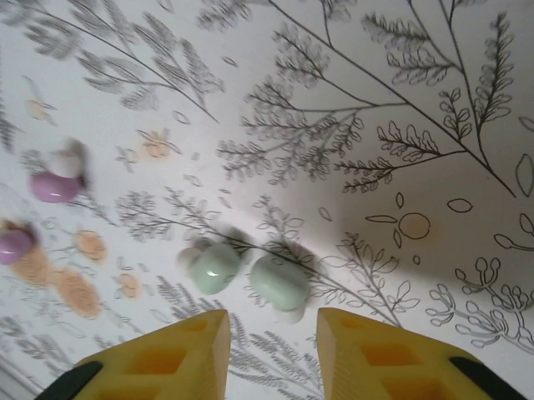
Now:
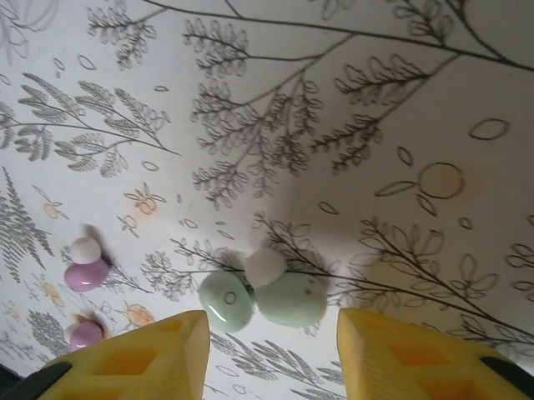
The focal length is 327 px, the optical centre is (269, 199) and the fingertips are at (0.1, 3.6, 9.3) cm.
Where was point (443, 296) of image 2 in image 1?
[377, 304]
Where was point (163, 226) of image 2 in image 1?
[165, 173]
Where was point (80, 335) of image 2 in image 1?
[10, 243]
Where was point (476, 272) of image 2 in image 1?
[407, 294]
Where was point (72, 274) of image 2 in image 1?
[43, 182]
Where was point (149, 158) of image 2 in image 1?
[184, 111]
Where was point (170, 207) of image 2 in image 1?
[182, 160]
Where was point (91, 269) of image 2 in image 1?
[65, 185]
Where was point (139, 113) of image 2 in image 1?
[196, 70]
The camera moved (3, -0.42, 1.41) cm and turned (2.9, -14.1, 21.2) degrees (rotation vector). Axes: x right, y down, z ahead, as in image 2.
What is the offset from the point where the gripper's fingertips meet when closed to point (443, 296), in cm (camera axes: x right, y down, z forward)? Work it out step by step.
Same point in image 1: (377, 304)
Lens distortion: small
With the camera's turn undone = (377, 304) rotated by (-2.9, 14.1, -21.2) degrees = (518, 268)
Disparity in x = 518 - 443 = 75 px
Pixels from centre = 518 - 269 = 249 px
Depth = (focal length * move right - pixels from centre * move ahead) / disparity = (327 * 3 - 249 * 1.41) / 75 = (981 - 351.09) / 75 = 629.91 / 75 = 8.4 cm
Right of the camera = (x - centre x) * depth / focal length = (443 - 269) * 8.4 / 327 = 4.5 cm
Down from the camera = (y - centre y) * depth / focal length = (296 - 199) * 8.4 / 327 = 2.5 cm
Offset = (right, down, depth) - fingertips = (4.5, 2.5, 8.4) - (0.1, 3.6, 9.3) = (4.4, -1.1, -0.9) cm
Between the fingers? maybe
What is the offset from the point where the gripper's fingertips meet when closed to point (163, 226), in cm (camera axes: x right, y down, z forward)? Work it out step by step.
Same point in image 1: (165, 173)
Lens distortion: small
With the camera's turn undone = (165, 173) rotated by (-2.9, 14.1, -21.2) degrees = (248, 213)
Disparity in x = 248 - 163 = 85 px
Pixels from centre = 248 - 269 = -21 px
Depth = (focal length * move right - pixels from centre * move ahead) / disparity = (327 * 3 - (-21) * 1.41) / 85 = (981 - (-29.61)) / 85 = 1010.61 / 85 = 11.9 cm
Right of the camera = (x - centre x) * depth / focal length = (163 - 269) * 11.9 / 327 = -3.9 cm
Down from the camera = (y - centre y) * depth / focal length = (226 - 199) * 11.9 / 327 = 1.0 cm
Offset = (right, down, depth) - fingertips = (-3.9, 1.0, 11.9) - (0.1, 3.6, 9.3) = (-4.0, -2.6, 2.6) cm
Between the fingers? no
